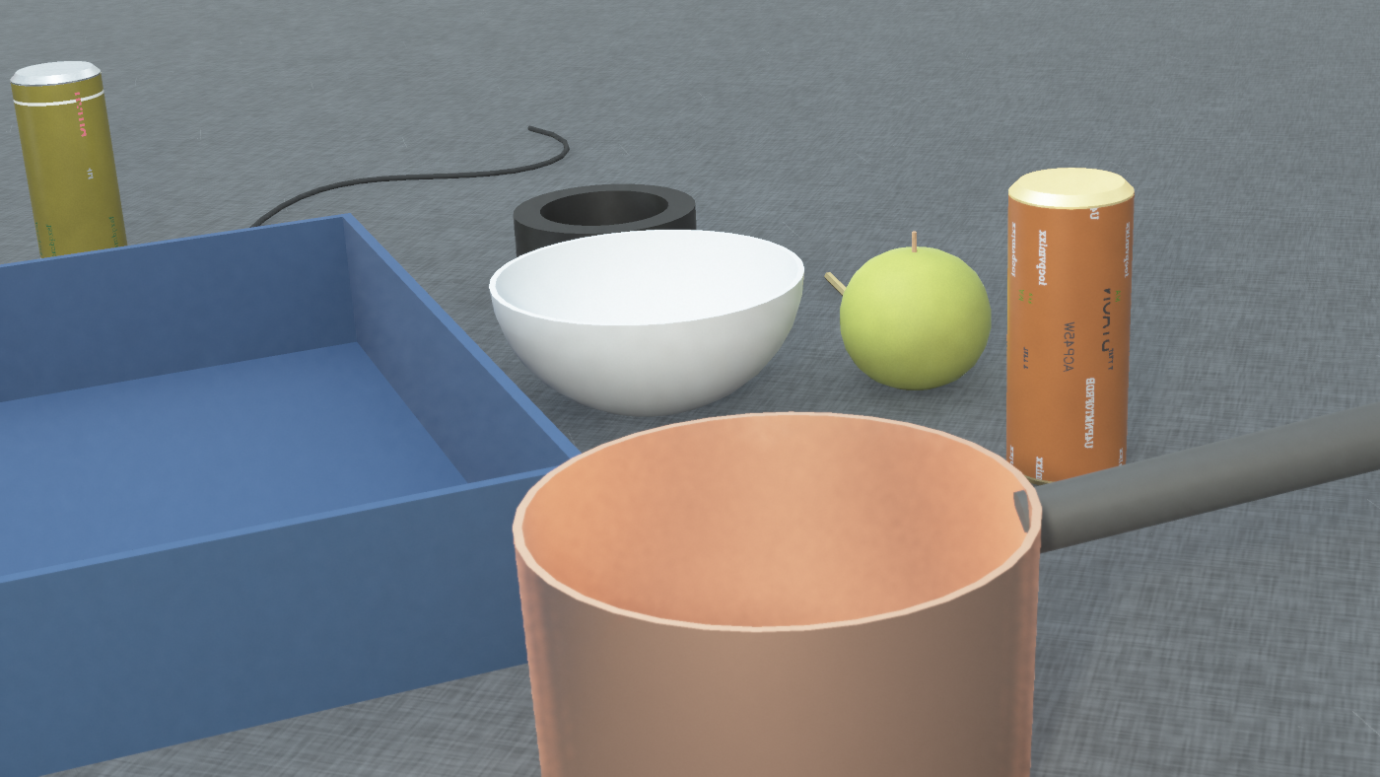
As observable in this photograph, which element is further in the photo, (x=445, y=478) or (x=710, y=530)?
(x=445, y=478)

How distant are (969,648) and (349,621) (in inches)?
9.59

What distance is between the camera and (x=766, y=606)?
0.743 meters

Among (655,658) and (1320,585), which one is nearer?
(655,658)

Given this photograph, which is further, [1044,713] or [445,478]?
[445,478]

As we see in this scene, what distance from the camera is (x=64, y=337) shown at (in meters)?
1.042

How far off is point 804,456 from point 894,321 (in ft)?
0.827

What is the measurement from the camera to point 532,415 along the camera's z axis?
78.5 centimetres

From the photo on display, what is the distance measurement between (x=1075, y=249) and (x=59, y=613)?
1.411 feet

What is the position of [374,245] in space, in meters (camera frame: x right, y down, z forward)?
(-0.163, -0.074, 1.023)

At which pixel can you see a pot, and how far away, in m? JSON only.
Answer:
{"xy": [826, 558], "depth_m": 0.734}

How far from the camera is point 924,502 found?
70.7 cm

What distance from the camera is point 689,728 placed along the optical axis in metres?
0.581

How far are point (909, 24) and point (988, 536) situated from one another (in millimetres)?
1307

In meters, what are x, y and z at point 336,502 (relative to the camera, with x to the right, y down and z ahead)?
(-0.159, 0.051, 0.895)

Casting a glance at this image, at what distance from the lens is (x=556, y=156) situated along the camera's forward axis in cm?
147.8

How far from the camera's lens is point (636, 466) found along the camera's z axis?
2.325 feet

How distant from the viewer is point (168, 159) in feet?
5.073
